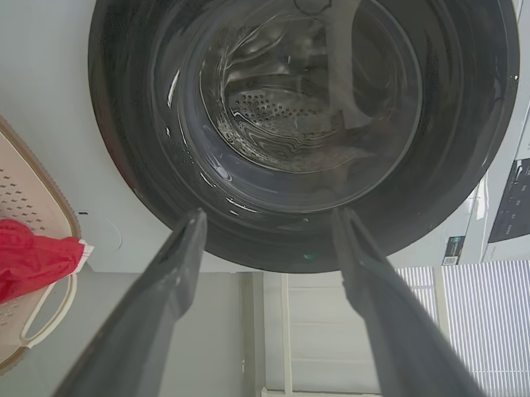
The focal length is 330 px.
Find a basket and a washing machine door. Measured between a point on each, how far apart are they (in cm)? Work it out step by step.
Basket: at (20, 169), depth ≈ 41.7 cm
Washing machine door: at (463, 122), depth ≈ 37.3 cm
Offset in the image plane ≈ 55.5 cm
Depth offset = 41.7 - 37.3 = 4.4 cm
Total distance = √(offset in the image plane² + depth offset²) = √(55.5² + 4.4²) = 55.7 cm
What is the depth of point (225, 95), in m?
0.466
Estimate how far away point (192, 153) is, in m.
0.458
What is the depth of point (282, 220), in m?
0.497
